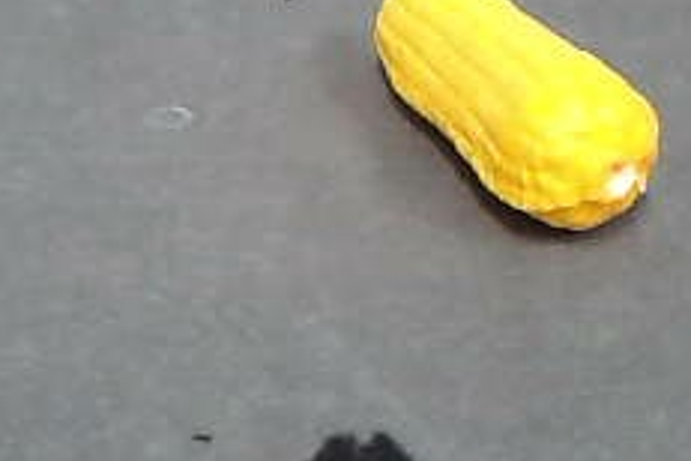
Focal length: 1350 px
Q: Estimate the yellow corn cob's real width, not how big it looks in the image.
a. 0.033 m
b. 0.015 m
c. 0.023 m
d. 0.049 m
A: d
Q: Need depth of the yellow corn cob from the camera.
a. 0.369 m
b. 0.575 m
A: a
